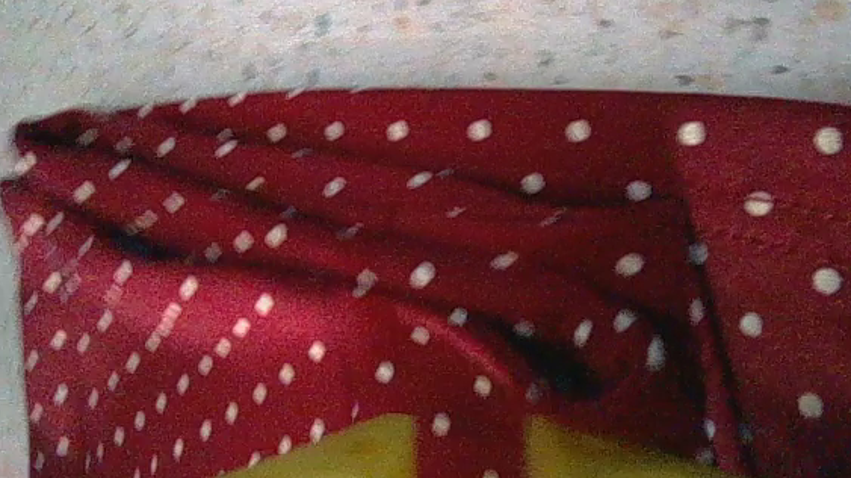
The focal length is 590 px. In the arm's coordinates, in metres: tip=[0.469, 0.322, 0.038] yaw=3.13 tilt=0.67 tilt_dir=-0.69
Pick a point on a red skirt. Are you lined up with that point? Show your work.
Red skirt: pixel (693, 277)
Spot straight below the gripper: (501, 422)
Error right in the picture ≈ 0.031 m
Error up in the picture ≈ 0.027 m
Picture right, in the arm's axes = (cos(yaw), sin(yaw)) = (cos(3.13), sin(3.13)) = (-1.000, 0.012)
Picture up, in the arm's axes = (-sin(yaw), cos(yaw)) = (-0.012, -1.000)
Move = error right × picture right + error up × picture up = 0.031 × (-1.000, 0.012) + 0.027 × (-0.012, -1.000) = (-0.031, -0.027) m
Goal = tip + move = (0.469, 0.322) + (-0.031, -0.027) = (0.438, 0.295) m
Distance to move = √((-0.031)² + (-0.027)²) = 0.041 m
Lined up (within 0.02 m)? 0.041 ≥ 0.02, so no
